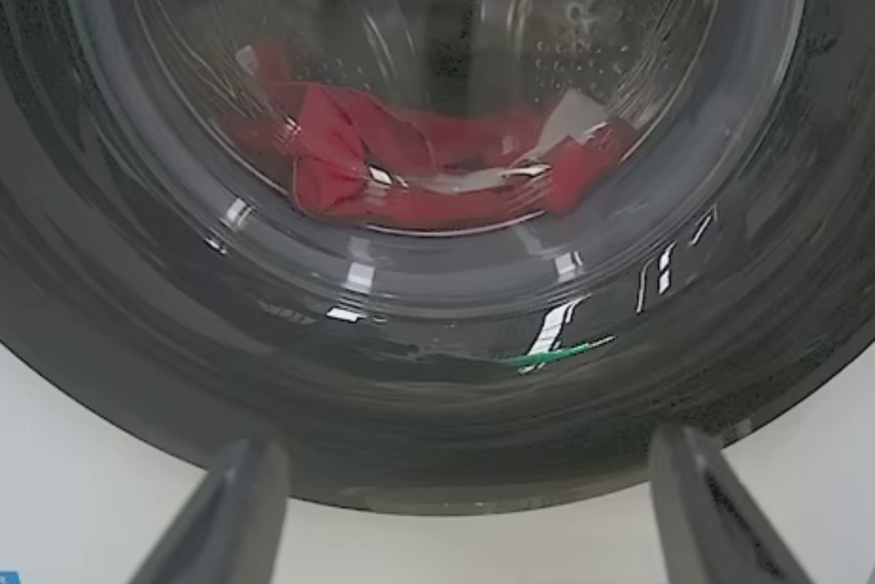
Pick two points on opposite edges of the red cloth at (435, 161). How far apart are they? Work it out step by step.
Physical span ≈ 15.8 cm
Opposite edges: (256, 121), (582, 195)
Span in pixels = √((582 − 256)² + (195 − 121)²) = 334 px
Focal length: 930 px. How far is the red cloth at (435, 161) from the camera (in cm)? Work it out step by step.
Depth = focal length × physical span ÷ span in pixels = 930 × 15.8 ÷ 334 = 44.0 cm
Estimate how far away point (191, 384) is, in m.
0.395
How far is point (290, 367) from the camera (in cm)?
40.1
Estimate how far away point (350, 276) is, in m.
0.433
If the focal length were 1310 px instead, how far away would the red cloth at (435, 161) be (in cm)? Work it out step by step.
Depth = focal length × physical span ÷ span in pixels = 1310 × 15.8 ÷ 334 = 62.0 cm
